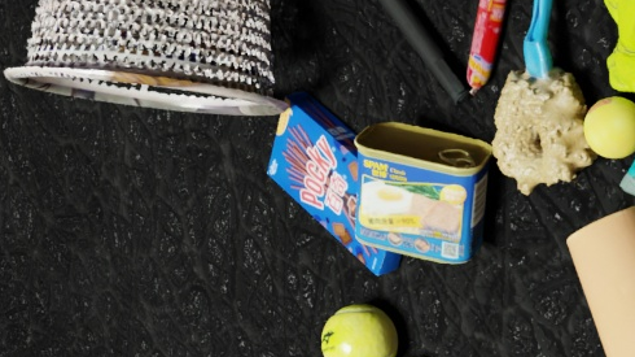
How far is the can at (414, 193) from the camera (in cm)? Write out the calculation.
Edges: (422, 127), (423, 260)
Physical size ≈ 10.1 cm
Apparent size = √((423 - 422)² + (260 - 127)²) = 133 px
Focal length ≈ 1190 px
Depth = focal length · physical size / apparent size = 1190 · 10.1 / 133 = 90.4 cm
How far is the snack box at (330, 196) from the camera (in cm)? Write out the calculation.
Edges: (273, 139), (401, 258)
Physical size ≈ 14.8 cm
Apparent size = √((401 - 273)² + (258 - 139)²) = 175 px
Depth = focal length · physical size / apparent size = 1190 · 14.8 / 175 = 100.6 cm
